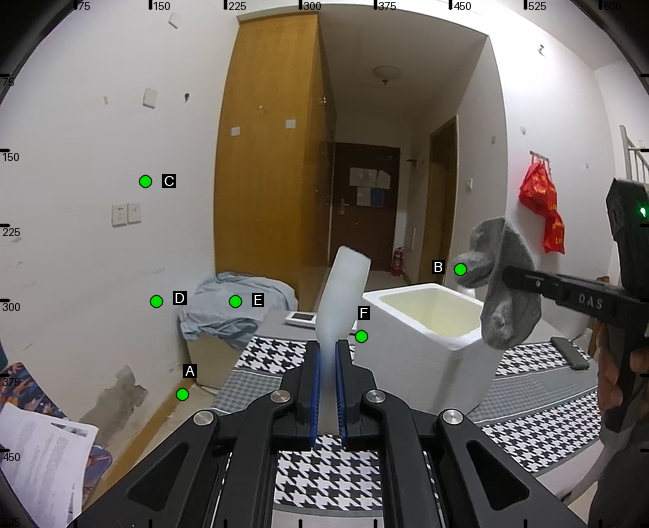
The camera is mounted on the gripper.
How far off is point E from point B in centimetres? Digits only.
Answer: 124.8
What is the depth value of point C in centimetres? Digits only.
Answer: 81.5
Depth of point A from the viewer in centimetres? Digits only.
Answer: 117.3
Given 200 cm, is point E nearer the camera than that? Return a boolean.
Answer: true
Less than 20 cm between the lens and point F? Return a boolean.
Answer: false
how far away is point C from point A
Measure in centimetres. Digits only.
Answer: 114.6
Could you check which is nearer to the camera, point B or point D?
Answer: point B
